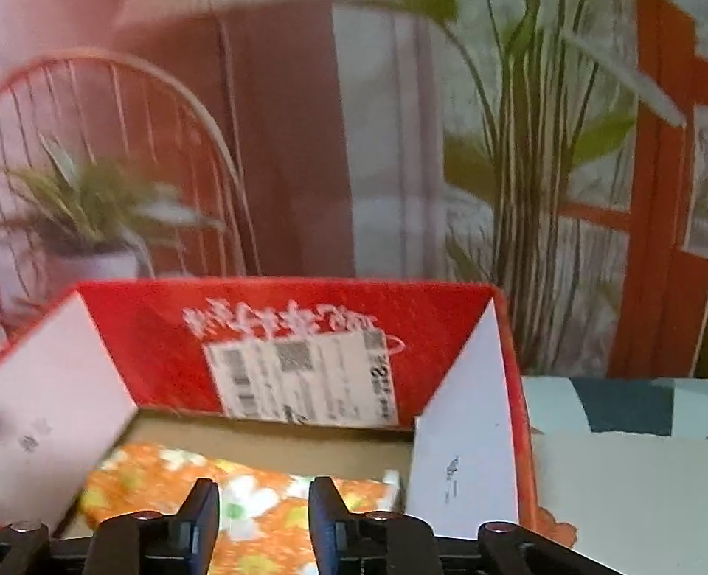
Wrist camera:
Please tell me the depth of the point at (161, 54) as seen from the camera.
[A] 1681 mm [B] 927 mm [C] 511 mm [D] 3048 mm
[C] 511 mm
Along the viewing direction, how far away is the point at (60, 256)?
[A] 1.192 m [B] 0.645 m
[B] 0.645 m
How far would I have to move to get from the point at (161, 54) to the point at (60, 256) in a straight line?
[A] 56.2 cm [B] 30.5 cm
[B] 30.5 cm
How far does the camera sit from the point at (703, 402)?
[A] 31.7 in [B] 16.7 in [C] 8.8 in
[B] 16.7 in
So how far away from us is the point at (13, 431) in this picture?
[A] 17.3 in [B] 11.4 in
[B] 11.4 in
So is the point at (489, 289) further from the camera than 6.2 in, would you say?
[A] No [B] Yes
[B] Yes
